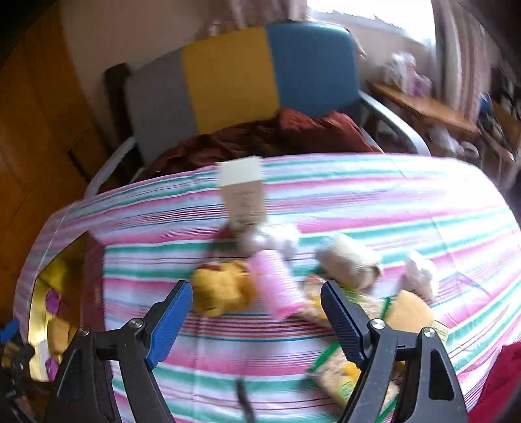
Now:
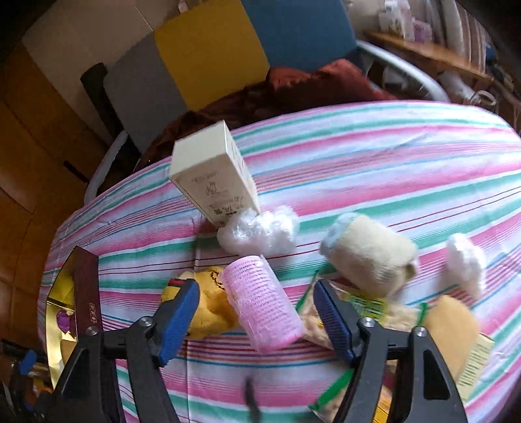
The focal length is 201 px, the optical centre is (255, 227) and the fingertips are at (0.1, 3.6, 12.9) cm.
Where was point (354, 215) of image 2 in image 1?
[340, 236]
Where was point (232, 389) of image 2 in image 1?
[237, 362]
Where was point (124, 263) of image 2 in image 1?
[136, 254]
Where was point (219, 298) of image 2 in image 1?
[241, 281]
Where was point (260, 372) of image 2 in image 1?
[262, 346]
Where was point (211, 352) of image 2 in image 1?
[221, 330]
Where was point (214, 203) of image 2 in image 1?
[240, 214]
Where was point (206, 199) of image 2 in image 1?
[236, 209]
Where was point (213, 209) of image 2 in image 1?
[237, 218]
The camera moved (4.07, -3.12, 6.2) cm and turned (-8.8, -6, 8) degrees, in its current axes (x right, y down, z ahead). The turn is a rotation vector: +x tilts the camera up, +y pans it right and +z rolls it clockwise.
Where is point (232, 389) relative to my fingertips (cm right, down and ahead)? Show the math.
Same point in image 1: (237, 362)
Lens distortion: too large to triangulate
Depth by eye ≈ 13.6 cm
Right of the camera ≈ -2.1 cm
Down from the camera ≈ 14.7 cm
Offset = (right, down, depth) − fingertips = (-2.1, 14.7, 13.6) − (0.1, 3.6, 12.9) = (-2.2, 11.1, 0.7) cm
Between the fingers? no
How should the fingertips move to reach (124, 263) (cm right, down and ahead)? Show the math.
Same point in image 1: (136, 254)
Lens distortion: too large to triangulate
Depth by eye ≈ 26.1 cm
Right of the camera ≈ -20.5 cm
Down from the camera ≈ 5.6 cm
Offset = (right, down, depth) − fingertips = (-20.5, 5.6, 26.1) − (0.1, 3.6, 12.9) = (-20.6, 2.0, 13.2) cm
Between the fingers? no
